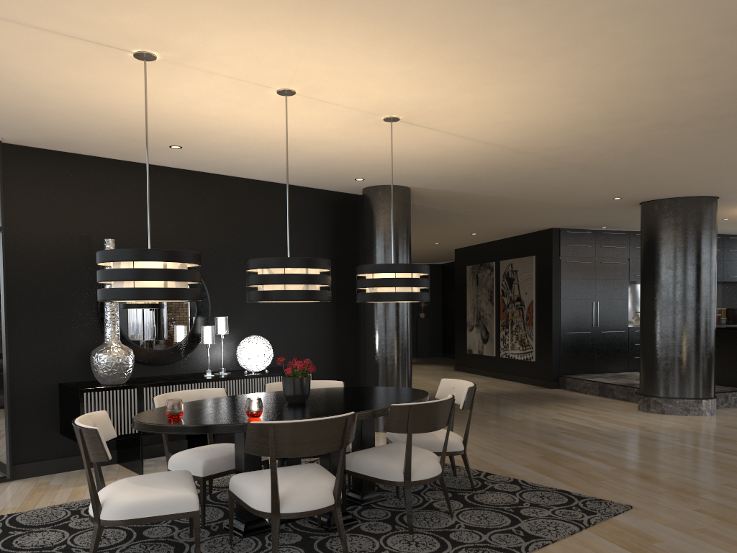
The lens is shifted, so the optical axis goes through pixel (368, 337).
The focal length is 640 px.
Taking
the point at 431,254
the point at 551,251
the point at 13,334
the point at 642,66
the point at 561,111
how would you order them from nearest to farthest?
the point at 642,66 → the point at 561,111 → the point at 13,334 → the point at 551,251 → the point at 431,254

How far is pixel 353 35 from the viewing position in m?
3.20

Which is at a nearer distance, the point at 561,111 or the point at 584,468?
the point at 561,111

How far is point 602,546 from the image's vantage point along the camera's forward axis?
3623 mm

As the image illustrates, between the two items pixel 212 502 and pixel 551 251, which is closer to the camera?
pixel 212 502

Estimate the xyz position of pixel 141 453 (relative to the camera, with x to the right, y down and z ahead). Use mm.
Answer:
(-1892, 965, 5293)

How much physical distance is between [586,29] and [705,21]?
1.82 ft

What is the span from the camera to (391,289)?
4.43 metres

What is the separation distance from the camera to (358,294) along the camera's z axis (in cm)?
453

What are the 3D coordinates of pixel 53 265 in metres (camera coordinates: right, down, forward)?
(-2.66, -0.61, 5.37)

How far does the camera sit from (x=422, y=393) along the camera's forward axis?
4.47m

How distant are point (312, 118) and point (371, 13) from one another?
165 cm

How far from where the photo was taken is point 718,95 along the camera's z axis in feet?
13.6

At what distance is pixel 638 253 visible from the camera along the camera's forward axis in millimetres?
11289

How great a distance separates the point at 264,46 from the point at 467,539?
295cm

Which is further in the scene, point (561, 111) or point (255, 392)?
point (255, 392)

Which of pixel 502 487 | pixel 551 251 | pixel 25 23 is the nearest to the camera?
pixel 25 23

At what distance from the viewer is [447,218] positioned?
9551 millimetres

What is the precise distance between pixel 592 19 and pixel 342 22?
3.94 feet

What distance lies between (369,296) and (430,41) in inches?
67.8

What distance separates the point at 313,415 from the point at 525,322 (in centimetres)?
859

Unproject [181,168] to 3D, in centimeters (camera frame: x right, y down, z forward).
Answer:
(-178, -162, 607)

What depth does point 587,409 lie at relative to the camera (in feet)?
28.2
